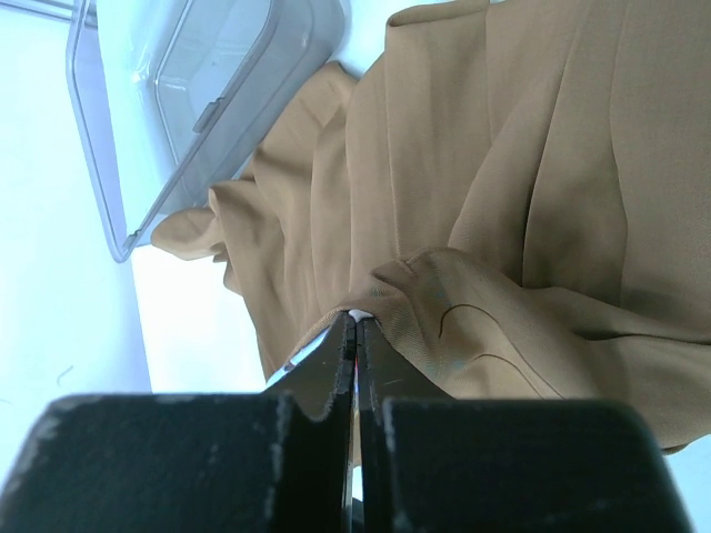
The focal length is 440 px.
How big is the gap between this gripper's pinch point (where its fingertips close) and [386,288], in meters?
0.02

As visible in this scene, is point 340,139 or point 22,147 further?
point 22,147

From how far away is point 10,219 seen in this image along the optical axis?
660 mm

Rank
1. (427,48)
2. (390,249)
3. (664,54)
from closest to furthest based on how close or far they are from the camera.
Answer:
(664,54) < (427,48) < (390,249)

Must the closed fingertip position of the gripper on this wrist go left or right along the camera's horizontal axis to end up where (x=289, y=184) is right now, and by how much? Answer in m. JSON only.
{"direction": "left", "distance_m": 0.059}

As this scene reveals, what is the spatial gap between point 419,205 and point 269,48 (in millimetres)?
143

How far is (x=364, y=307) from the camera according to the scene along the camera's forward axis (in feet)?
0.46

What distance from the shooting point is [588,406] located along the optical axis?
3.3cm

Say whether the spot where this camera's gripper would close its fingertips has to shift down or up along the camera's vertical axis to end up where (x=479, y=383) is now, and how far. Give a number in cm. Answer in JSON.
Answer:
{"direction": "down", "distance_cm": 3.5}

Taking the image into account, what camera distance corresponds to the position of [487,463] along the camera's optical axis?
31mm

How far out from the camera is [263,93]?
1.110 ft

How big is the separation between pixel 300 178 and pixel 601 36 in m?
0.24

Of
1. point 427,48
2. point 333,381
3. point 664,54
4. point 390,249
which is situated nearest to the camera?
point 333,381

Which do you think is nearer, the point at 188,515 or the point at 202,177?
the point at 188,515

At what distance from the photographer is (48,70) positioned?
70.6 cm

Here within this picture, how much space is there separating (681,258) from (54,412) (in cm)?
20.1

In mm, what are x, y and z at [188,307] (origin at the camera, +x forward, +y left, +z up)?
(601, 239, -52)

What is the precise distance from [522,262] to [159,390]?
69.5cm

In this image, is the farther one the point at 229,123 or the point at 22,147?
the point at 22,147

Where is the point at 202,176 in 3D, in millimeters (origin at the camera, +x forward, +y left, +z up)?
(407, 148, 88)

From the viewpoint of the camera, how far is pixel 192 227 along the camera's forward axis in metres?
0.44

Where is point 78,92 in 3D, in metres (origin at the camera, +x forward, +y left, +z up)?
(0.575, 0.378, 0.237)

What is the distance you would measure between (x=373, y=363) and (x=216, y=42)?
49.0cm

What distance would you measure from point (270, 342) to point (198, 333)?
22.0 centimetres

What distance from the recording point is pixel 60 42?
2.360 ft

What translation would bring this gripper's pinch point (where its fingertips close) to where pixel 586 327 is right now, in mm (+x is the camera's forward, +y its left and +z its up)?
(44, -102, -9)

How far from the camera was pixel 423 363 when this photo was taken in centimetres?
16.0
